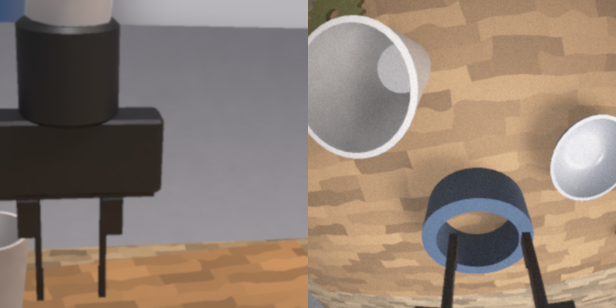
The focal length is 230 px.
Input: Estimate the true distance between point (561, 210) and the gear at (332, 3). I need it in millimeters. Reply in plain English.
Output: Measured in 3D, the distance from point (561, 210) to the gear at (332, 3) is 307 mm.
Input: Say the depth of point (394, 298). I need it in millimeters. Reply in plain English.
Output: Measured from the camera, point (394, 298) is 346 mm away.
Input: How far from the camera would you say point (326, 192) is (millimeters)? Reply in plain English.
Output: In camera coordinates, point (326, 192) has a depth of 242 mm.
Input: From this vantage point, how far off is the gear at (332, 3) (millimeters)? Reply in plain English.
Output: The gear at (332, 3) appears at a camera distance of 147 mm.
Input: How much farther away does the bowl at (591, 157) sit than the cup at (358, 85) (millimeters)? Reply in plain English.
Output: The range offset of the bowl at (591, 157) beyond the cup at (358, 85) is 54 mm.
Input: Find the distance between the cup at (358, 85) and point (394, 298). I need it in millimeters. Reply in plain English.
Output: From the cup at (358, 85) to point (394, 298) it is 363 mm.
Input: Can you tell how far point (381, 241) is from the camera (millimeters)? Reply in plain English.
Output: Looking through the camera, point (381, 241) is about 273 mm away.
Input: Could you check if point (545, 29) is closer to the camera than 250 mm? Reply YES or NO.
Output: YES.
